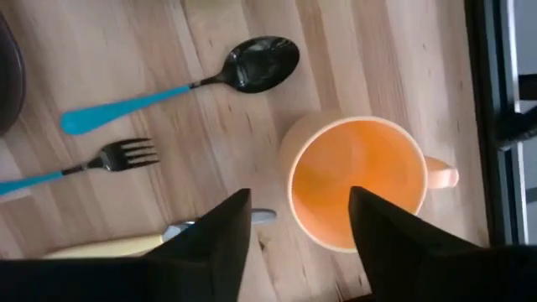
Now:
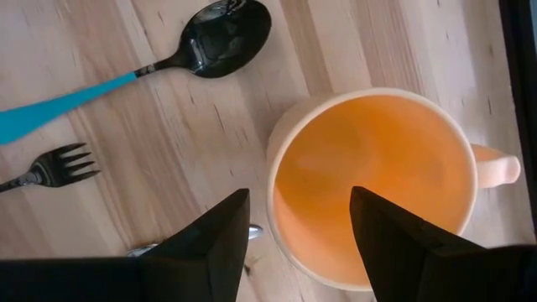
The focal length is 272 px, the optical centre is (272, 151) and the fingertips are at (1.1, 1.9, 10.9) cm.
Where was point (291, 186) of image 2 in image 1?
[302, 181]
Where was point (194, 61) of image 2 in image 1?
[237, 80]
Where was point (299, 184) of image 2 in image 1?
[308, 178]
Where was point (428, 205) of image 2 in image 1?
[397, 197]
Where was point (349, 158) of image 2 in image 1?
[345, 163]
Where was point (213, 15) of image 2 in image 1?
[259, 48]
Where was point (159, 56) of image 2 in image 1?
[206, 73]
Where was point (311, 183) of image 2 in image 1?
[317, 178]
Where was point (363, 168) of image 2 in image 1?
[354, 170]
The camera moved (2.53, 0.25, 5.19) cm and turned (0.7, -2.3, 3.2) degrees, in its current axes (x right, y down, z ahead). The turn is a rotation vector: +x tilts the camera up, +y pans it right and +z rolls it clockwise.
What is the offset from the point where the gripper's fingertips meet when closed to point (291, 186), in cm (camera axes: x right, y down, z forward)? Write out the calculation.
In image 1: (302, 181)
Lens distortion: small
Without the rotation = (302, 181) rotated by (-0.7, 2.3, -3.2) degrees = (315, 182)
Shift in x = 315 − 291 = 24 px
Pixels from centre = 315 − 272 = 43 px
Depth = (focal length × move right − pixels from centre × move ahead) ÷ shift = (272 × 2.53 − 43 × 5.19) ÷ 24 = (688.16 − 223.17) ÷ 24 = 464.99 ÷ 24 = 19.4 cm
Right of the camera = (x − centre x) × depth ÷ focal length = (291 − 272) × 19.4 ÷ 272 = 1.4 cm
Down from the camera = (y − centre y) × depth ÷ focal length = (186 − 151) × 19.4 ÷ 272 = 2.5 cm
Offset = (right, down, depth) − fingertips = (1.4, 2.5, 19.4) − (1.1, 1.9, 10.9) = (0.3, 0.6, 8.5) cm
Between the fingers? no
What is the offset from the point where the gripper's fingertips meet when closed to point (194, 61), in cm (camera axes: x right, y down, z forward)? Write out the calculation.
In image 1: (237, 80)
Lens distortion: small
Without the rotation = (237, 80) rotated by (-0.7, 2.3, -3.2) degrees = (244, 86)
Shift in x = 244 − 194 = 50 px
Pixels from centre = 244 − 272 = -28 px
Depth = (focal length × move right − pixels from centre × move ahead) ÷ shift = (272 × 2.53 − (-28) × 5.19) ÷ 50 = (688.16 − (-145.32)) ÷ 50 = 833.48 ÷ 50 = 16.7 cm
Right of the camera = (x − centre x) × depth ÷ focal length = (194 − 272) × 16.7 ÷ 272 = -4.8 cm
Down from the camera = (y − centre y) × depth ÷ focal length = (61 − 151) × 16.7 ÷ 272 = -5.5 cm
Offset = (right, down, depth) − fingertips = (-4.8, -5.5, 16.7) − (1.1, 1.9, 10.9) = (-5.9, -7.4, 5.8) cm
Between the fingers? no
